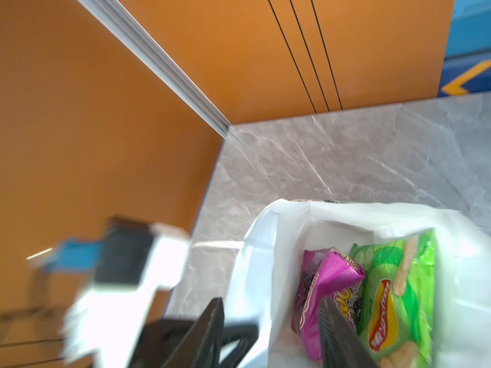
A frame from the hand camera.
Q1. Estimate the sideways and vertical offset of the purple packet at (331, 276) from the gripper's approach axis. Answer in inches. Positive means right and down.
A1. [+3.3, +5.4]

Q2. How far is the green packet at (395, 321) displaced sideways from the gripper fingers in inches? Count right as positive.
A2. +5.2

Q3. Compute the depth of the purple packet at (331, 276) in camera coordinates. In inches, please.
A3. 11.1

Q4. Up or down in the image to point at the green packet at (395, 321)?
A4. down

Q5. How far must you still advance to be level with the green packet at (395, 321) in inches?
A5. 3.0

